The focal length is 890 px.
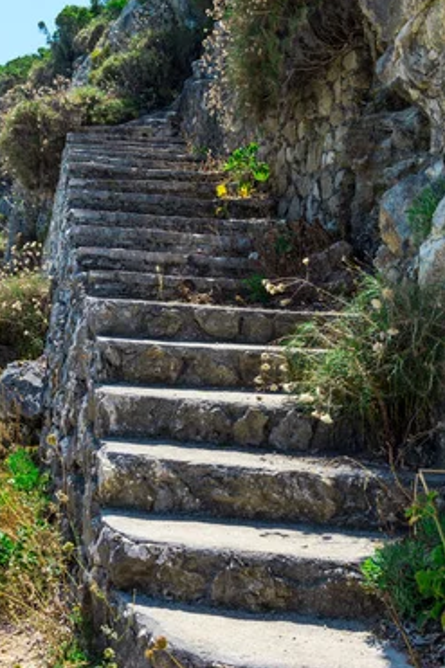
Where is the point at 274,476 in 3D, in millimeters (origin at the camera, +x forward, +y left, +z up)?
(3628, -213, -583)

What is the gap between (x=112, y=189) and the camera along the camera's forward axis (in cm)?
735

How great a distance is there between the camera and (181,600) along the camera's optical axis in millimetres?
3197

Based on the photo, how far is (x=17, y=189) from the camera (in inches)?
524

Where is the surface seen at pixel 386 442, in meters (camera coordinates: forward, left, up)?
(3.84, -0.70, -0.47)

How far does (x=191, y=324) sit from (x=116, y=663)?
2186 millimetres

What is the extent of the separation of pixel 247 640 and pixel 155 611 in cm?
37

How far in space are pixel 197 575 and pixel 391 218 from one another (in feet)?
7.41

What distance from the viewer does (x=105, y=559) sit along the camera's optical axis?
3329mm

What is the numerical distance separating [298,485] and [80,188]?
4.38m

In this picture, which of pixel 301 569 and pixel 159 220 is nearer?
pixel 301 569

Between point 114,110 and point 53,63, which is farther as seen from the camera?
point 53,63

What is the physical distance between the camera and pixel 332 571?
3155mm

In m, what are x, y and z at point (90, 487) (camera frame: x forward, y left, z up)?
(3.90, 0.58, -0.68)

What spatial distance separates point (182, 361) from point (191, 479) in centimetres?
97

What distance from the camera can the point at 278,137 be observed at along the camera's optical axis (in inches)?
280

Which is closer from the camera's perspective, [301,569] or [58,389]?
[301,569]

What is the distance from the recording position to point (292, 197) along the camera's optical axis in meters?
6.82

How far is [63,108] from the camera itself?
1072cm

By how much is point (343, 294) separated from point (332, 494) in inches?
73.2

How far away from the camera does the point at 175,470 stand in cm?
363

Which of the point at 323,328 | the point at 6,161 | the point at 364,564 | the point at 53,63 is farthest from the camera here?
the point at 53,63

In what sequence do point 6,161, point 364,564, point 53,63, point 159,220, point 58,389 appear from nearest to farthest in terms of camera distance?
point 364,564 < point 58,389 < point 159,220 < point 6,161 < point 53,63
